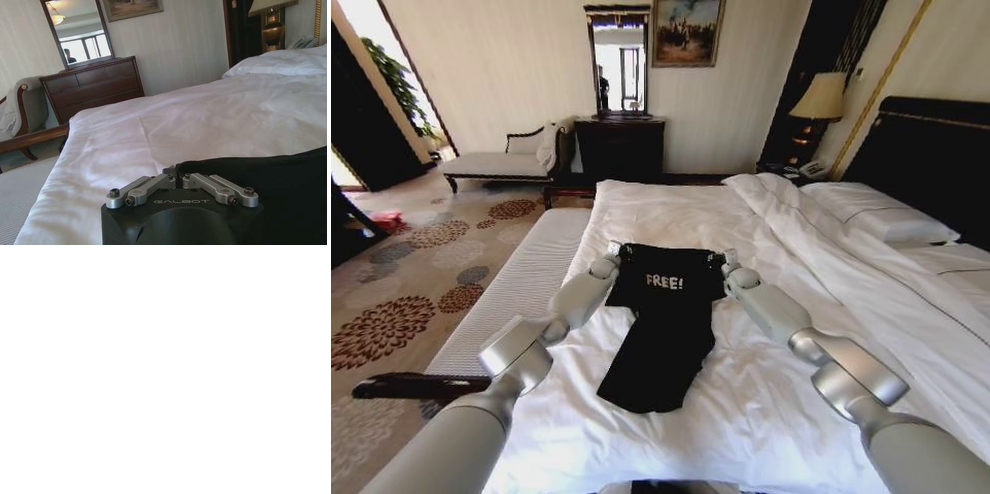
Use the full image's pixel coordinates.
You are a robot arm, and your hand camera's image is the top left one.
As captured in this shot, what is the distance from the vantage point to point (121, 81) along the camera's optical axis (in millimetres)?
2533

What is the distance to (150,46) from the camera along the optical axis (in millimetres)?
2951

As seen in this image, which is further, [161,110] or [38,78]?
[38,78]

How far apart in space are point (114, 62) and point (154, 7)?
106.9 cm

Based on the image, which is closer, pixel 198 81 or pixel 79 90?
pixel 79 90

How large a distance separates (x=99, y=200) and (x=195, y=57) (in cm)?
308.4

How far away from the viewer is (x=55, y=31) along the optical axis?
8.405 feet

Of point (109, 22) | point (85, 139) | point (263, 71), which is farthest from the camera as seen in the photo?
point (109, 22)

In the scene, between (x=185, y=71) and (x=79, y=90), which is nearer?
(x=79, y=90)

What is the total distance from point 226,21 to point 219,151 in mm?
3135

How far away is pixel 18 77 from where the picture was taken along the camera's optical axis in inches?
104.20

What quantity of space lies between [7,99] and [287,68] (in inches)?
115.68

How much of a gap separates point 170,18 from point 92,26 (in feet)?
3.60

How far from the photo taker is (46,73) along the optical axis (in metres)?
2.72

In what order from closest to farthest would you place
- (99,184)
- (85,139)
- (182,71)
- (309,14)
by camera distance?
(99,184)
(85,139)
(309,14)
(182,71)

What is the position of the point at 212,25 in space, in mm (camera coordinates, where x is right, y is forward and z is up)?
(743, 3078, 1541)

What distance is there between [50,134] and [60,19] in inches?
84.33

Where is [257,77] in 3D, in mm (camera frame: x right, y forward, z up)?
(509, 1093, 262)

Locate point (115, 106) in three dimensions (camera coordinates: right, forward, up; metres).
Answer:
(-0.250, 1.042, 0.095)

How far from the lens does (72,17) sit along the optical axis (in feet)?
8.45

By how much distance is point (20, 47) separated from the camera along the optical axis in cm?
255.9

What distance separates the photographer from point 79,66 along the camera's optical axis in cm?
275.2

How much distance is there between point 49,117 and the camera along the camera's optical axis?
282.2cm
